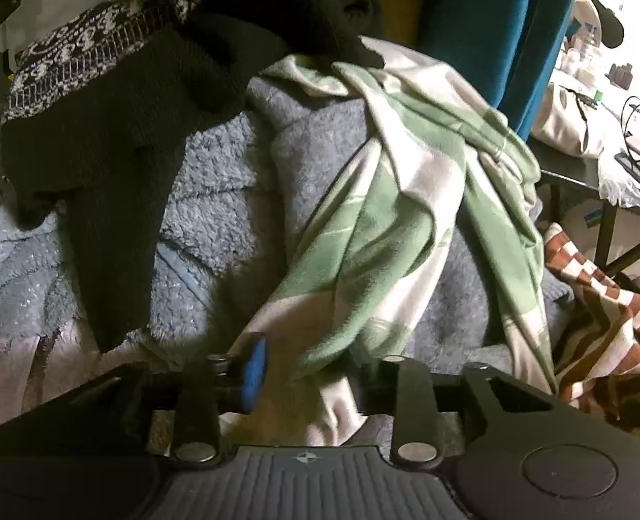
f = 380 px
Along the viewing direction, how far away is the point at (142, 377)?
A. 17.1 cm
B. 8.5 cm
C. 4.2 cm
B. 8.5 cm

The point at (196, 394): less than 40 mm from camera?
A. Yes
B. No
B. No

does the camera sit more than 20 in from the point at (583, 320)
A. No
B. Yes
A. No

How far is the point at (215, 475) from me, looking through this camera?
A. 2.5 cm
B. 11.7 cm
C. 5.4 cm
C. 5.4 cm

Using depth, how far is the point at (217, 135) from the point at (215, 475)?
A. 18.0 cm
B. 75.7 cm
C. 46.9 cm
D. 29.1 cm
A. 18.0 cm

